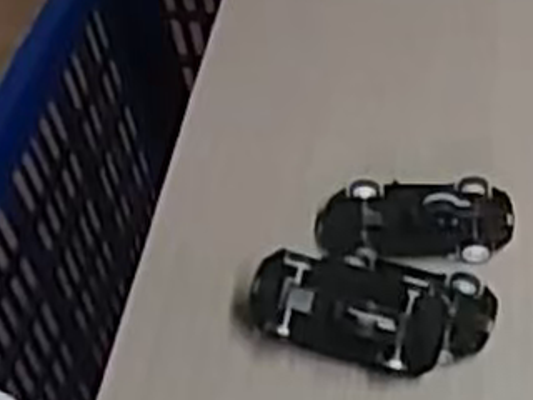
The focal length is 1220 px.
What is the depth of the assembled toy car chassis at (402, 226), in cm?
42.4
